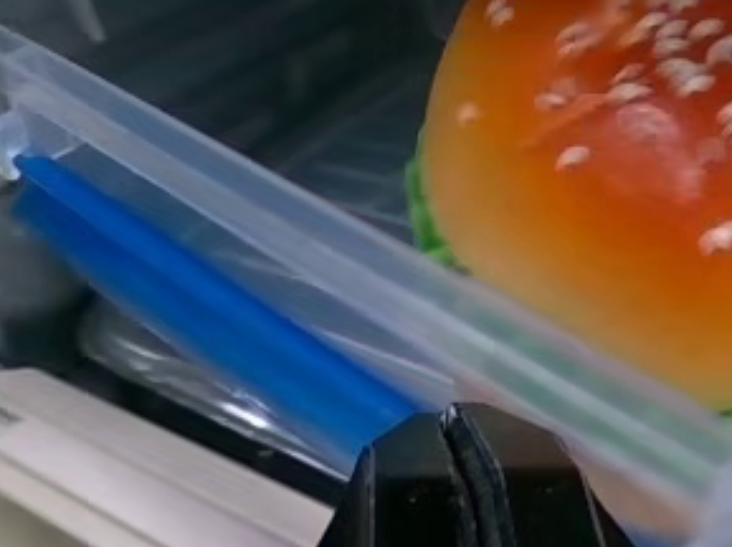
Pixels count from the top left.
> Does point (x=523, y=62) appear deeper in the image than point (x=148, y=59)? Return JSON.
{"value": false}
> Could you figure out which of point (x=672, y=153) and point (x=211, y=8) is farther away? Return JSON.
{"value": "point (x=211, y=8)"}
> what is distance of point (x=170, y=436) to the camera
(Unit: mm) Return JSON.
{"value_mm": 194}
> From this vantage point, how far off is point (x=77, y=365) in mm? Return JSON.
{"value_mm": 221}
